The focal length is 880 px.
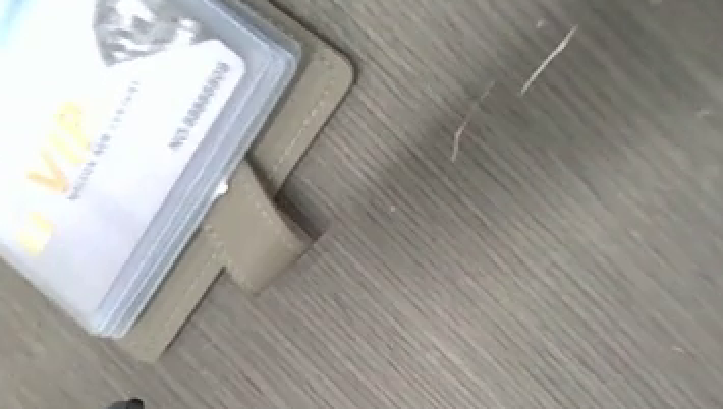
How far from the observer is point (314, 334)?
238 millimetres

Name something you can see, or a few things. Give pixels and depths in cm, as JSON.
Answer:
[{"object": "pale credit card", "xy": [119, 127], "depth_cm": 21.7}]

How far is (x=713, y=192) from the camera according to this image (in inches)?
8.24

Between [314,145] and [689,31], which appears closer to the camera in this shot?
[689,31]

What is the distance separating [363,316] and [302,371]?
0.025 metres

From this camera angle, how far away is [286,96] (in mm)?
218

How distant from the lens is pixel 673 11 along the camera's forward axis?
0.658 ft

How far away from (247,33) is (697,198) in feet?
0.348

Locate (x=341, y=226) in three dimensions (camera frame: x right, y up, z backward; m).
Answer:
(-0.006, -0.006, -0.228)

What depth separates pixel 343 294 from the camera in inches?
9.17

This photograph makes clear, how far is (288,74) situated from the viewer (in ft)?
0.671

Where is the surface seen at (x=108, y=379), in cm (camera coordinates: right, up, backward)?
(-7.7, -5.3, -25.6)

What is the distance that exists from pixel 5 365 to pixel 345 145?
132 mm

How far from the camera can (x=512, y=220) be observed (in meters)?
0.219

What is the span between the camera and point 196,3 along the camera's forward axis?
0.669 feet

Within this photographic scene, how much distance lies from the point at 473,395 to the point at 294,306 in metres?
0.053

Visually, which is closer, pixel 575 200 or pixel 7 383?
pixel 575 200

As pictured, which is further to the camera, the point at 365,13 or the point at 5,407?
the point at 5,407
